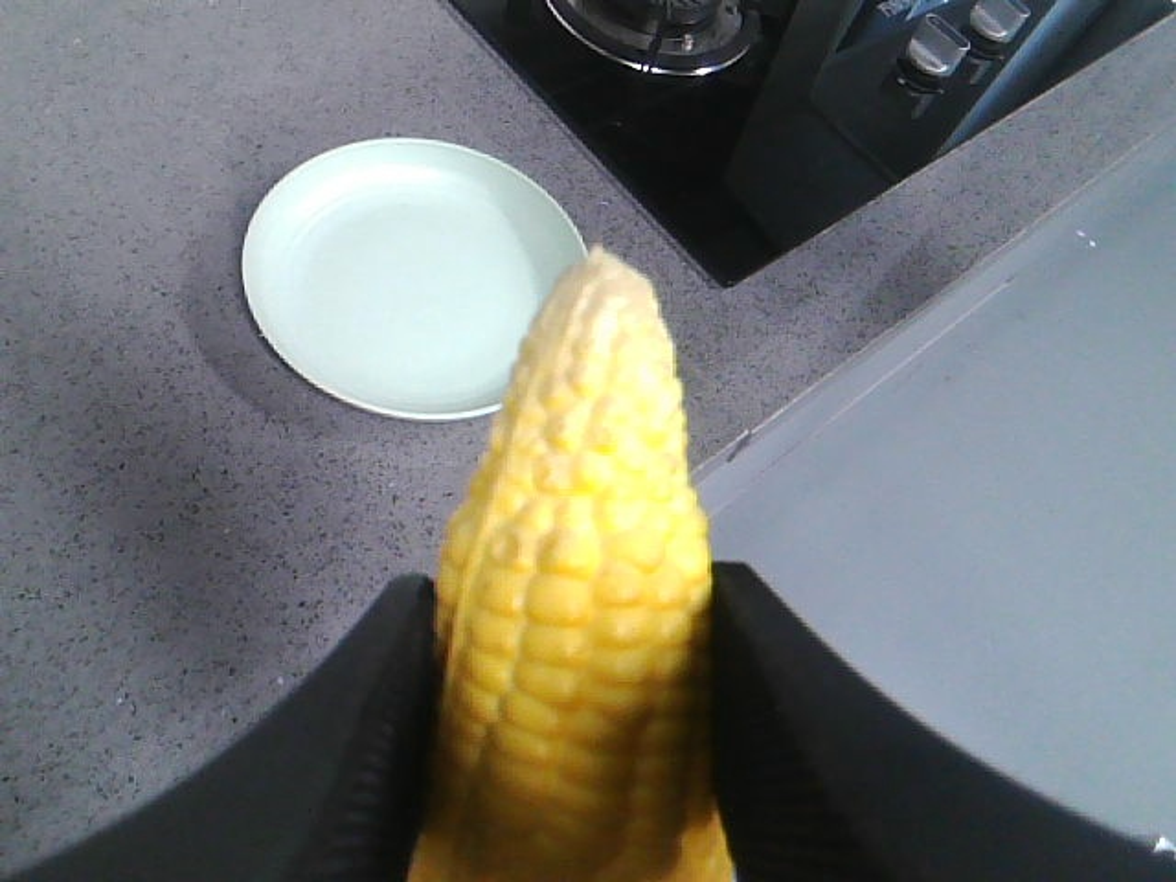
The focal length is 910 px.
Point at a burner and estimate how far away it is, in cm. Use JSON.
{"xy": [684, 37], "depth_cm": 66.7}
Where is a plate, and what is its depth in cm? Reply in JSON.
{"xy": [401, 258], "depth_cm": 52.6}
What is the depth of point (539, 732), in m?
0.10
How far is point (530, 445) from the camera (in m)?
0.10
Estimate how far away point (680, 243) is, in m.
0.59
